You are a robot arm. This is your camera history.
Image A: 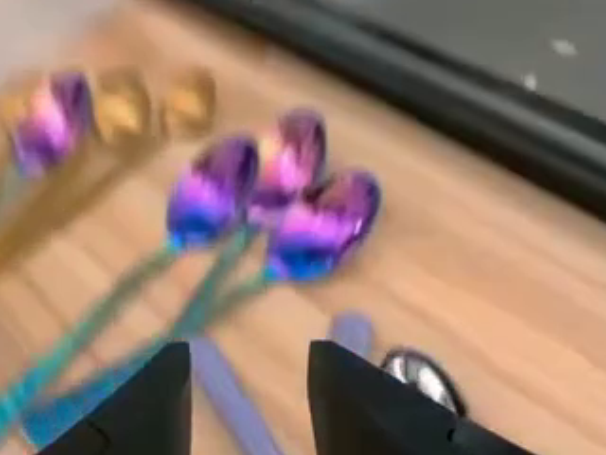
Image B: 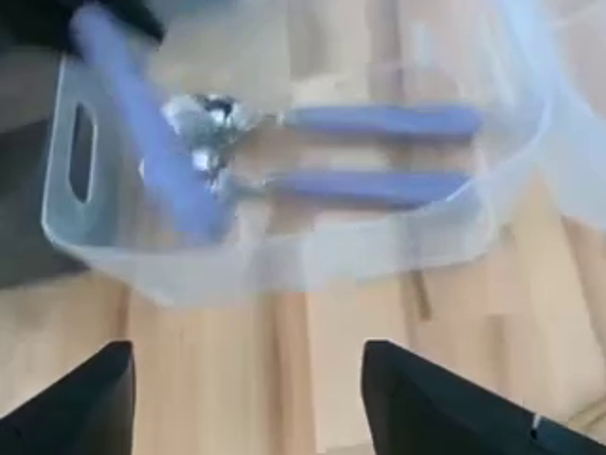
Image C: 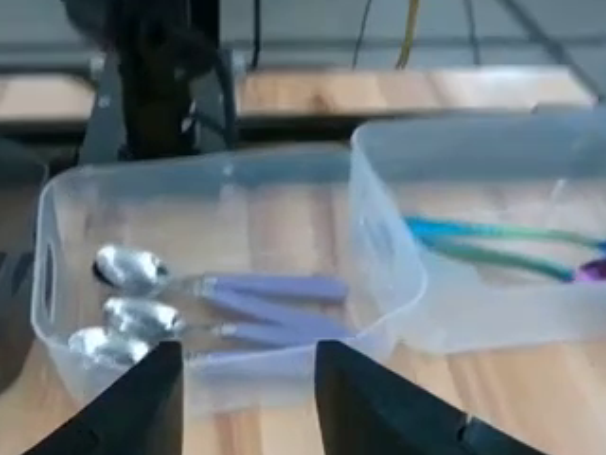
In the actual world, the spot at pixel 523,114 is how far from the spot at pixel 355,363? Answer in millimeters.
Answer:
Approximately 414 mm
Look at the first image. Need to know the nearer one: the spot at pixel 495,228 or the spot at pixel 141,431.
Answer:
The spot at pixel 141,431
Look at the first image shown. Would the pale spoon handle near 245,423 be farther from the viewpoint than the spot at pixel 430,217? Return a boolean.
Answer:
False
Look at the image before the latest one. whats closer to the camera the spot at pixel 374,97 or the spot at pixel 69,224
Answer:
The spot at pixel 69,224
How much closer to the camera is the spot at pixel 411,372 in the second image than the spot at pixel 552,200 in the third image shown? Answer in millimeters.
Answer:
410 mm
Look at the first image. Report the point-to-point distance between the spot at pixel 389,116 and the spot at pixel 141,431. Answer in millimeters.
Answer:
Approximately 335 mm
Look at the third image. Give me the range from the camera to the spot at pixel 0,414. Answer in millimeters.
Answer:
Approximately 315 mm
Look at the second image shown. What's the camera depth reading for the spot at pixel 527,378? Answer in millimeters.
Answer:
Approximately 254 mm
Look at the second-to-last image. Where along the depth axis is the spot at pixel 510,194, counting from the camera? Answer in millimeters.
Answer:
Approximately 289 mm
